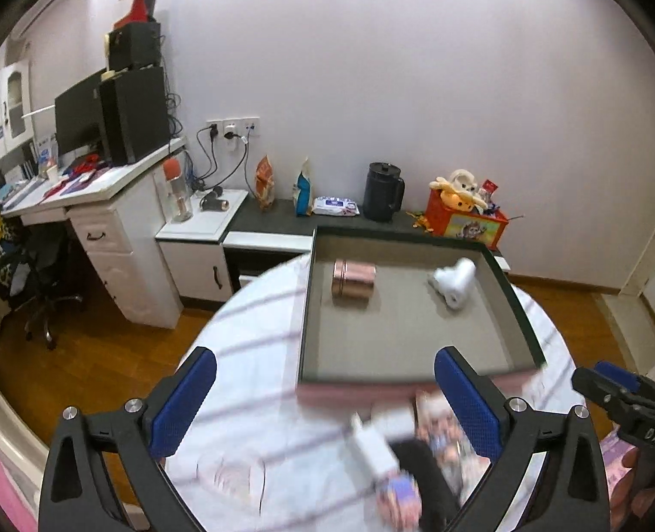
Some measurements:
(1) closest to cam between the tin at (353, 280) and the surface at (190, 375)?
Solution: surface at (190, 375)
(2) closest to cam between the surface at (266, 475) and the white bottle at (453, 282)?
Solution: surface at (266, 475)
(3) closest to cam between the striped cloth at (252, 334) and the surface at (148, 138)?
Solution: striped cloth at (252, 334)
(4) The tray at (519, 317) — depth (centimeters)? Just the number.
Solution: 28.0
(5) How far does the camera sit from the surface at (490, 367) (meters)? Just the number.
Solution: 0.273
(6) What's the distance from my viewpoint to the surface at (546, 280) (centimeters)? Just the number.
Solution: 145.3
